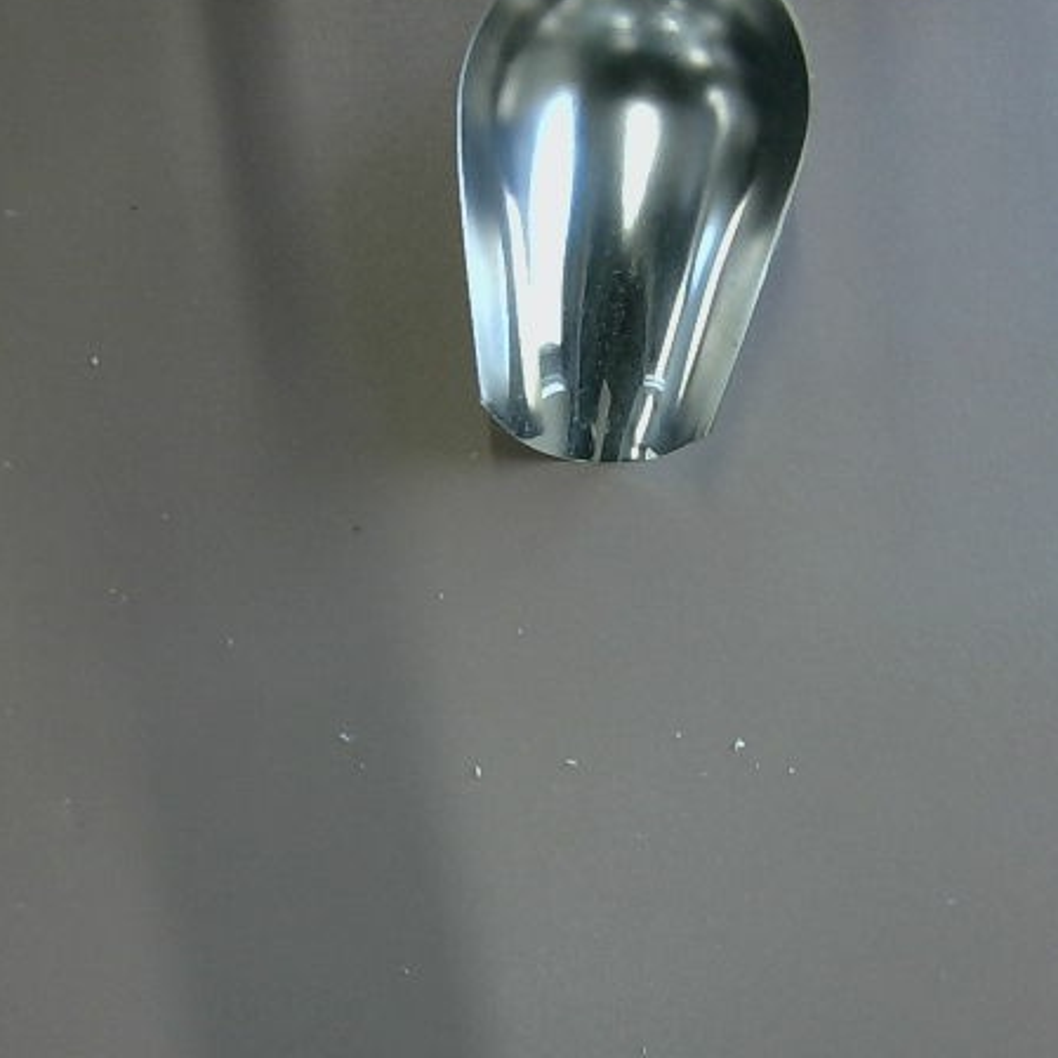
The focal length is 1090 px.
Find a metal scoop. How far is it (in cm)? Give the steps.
Pixel: (637, 86)
Edges: (463, 194), (790, 194)
Size in the image = 790 - 463 = 327 px
Physical size: about 9.2 cm
Distance = focal length * physical size / size in the image = 1090 * 9.2 / 327 = 30.7 cm
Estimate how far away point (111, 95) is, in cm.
34.1
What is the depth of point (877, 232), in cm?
33.5
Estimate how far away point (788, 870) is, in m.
0.335
